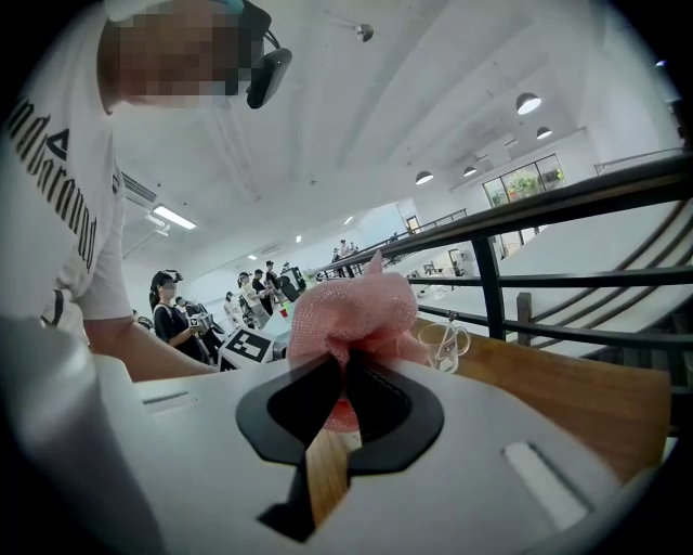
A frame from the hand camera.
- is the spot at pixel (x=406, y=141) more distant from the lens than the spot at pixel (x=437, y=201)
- No.
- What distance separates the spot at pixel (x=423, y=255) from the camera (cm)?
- 530 centimeters.
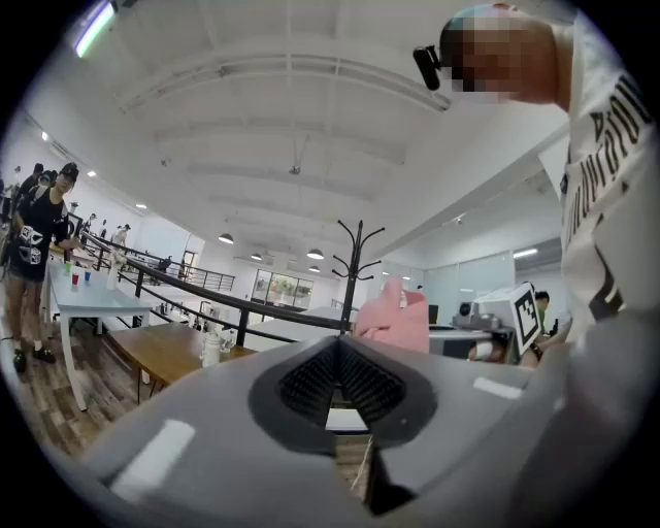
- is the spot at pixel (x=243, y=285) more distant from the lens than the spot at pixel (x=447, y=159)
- Yes.
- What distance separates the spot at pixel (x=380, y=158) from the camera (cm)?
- 234 centimeters.
